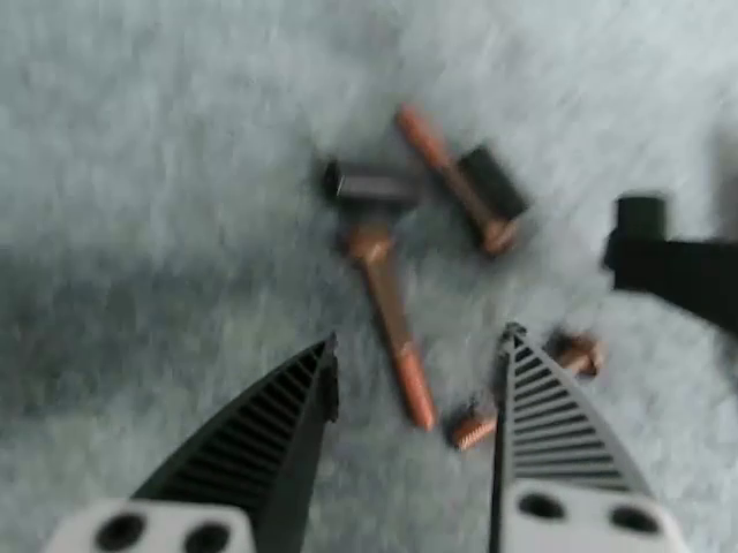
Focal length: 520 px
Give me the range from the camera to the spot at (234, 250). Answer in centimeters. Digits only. 18.2
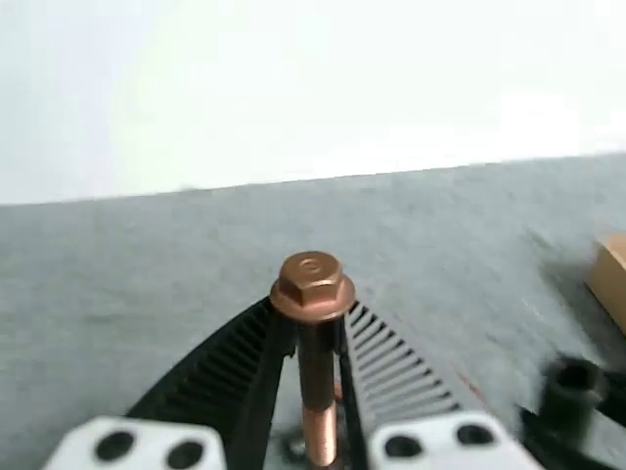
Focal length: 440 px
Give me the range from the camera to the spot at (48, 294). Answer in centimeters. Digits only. 38.5
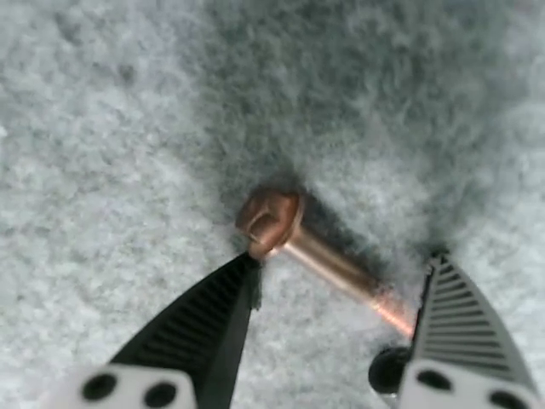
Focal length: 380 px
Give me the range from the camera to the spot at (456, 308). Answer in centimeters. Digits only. 9.5
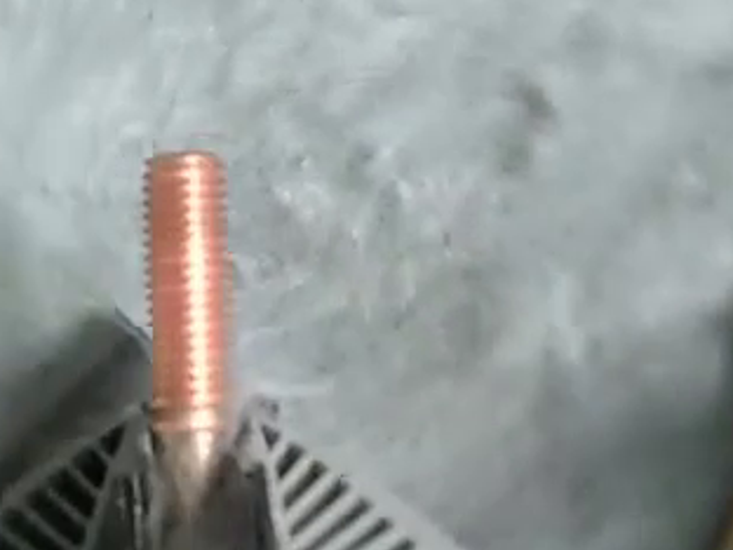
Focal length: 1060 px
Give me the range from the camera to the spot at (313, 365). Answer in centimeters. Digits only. 17.3
